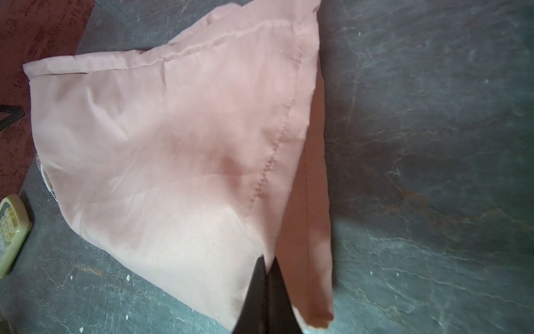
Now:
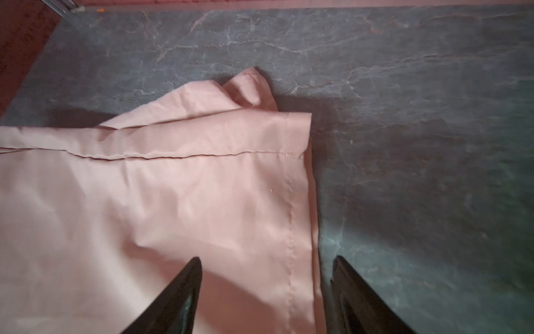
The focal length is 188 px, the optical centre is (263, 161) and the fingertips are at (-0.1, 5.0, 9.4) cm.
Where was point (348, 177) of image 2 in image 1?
[357, 63]
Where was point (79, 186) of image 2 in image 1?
[125, 93]
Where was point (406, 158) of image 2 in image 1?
[411, 34]
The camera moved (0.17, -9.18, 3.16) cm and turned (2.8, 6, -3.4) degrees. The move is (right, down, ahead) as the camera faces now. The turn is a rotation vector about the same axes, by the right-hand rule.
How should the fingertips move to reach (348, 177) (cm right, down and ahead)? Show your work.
Same point in image 1: (357, 63)
Lens distortion: small, but non-square pixels can throw off triangulation
Depth ≈ 17.3 cm
Right of the camera ≈ 7.8 cm
Down from the camera ≈ 1.3 cm
Offset = (right, down, depth) − fingertips = (7.8, 1.3, 17.3) − (-0.1, 5.0, 9.4) = (7.9, -3.7, 7.9) cm
Is that point where the fingertips would close? no
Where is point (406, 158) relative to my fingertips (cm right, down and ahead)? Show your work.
Same point in image 1: (411, 34)
Lens distortion: small, but non-square pixels can throw off triangulation
Depth ≈ 16.3 cm
Right of the camera = (x − centre x) × depth / focal length = (406 − 263) × 16.3 / 188 = 12.4 cm
Down from the camera = (y − centre y) × depth / focal length = (158 − 161) × 16.3 / 188 = -0.3 cm
Offset = (right, down, depth) − fingertips = (12.4, -0.3, 16.3) − (-0.1, 5.0, 9.4) = (12.5, -5.3, 6.9) cm
Is that point where the fingertips would close? no
